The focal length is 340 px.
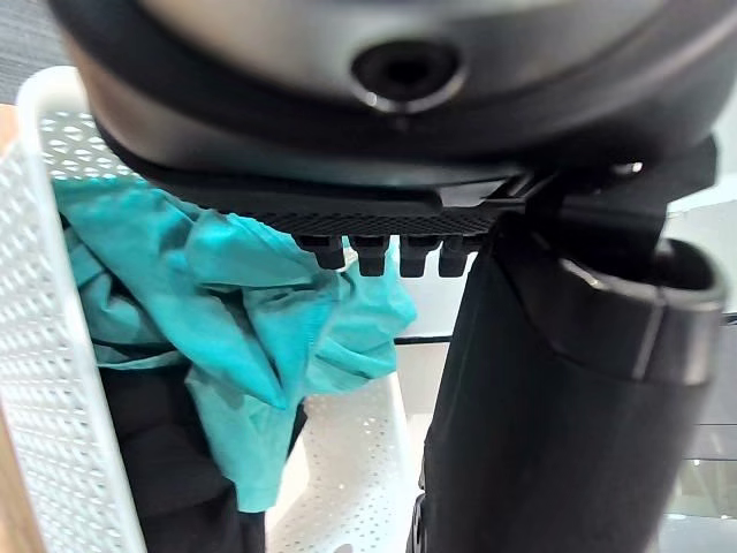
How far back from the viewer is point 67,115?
0.135 metres

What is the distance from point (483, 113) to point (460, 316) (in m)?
0.037

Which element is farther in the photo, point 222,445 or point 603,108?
point 222,445

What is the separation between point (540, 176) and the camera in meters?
0.051

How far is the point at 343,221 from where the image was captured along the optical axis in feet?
0.253

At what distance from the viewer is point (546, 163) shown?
0.155 ft

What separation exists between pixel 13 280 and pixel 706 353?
0.677 ft

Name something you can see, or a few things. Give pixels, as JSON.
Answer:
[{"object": "teal cloth", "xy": [232, 312]}]

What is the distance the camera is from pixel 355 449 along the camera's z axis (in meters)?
0.390

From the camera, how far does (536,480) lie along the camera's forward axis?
1.93 inches

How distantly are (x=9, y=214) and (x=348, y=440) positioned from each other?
1.133 ft

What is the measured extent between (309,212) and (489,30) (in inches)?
1.81

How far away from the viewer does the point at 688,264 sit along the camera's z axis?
4.8cm

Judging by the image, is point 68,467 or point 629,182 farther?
point 68,467

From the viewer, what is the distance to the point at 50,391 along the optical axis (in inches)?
5.31

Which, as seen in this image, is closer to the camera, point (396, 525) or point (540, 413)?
point (540, 413)

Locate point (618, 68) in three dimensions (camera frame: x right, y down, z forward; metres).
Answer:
(0.025, -0.024, 0.036)

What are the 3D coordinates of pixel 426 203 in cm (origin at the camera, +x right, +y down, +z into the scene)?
(0.8, -1.6, 6.0)
